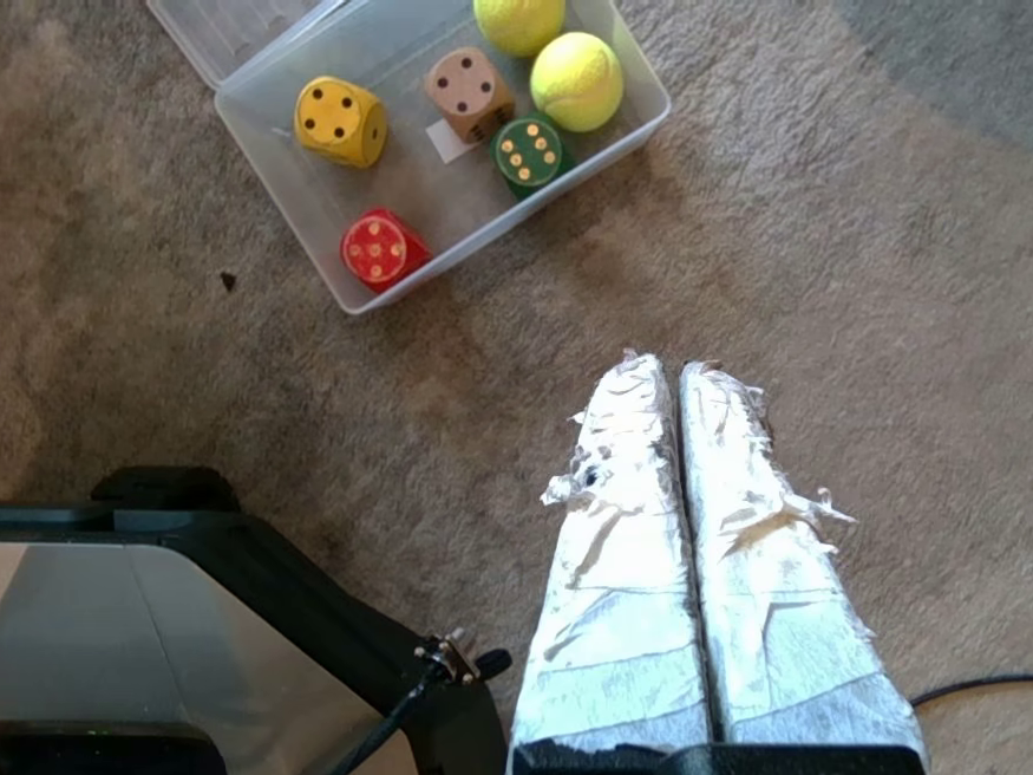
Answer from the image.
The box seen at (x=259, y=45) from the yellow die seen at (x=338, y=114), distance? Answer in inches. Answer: 4.8
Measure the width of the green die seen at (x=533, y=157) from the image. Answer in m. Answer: 0.050
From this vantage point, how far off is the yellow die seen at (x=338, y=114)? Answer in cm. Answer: 53.7
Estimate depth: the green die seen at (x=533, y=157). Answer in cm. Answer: 54.0
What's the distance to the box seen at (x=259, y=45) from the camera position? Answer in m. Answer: 0.588
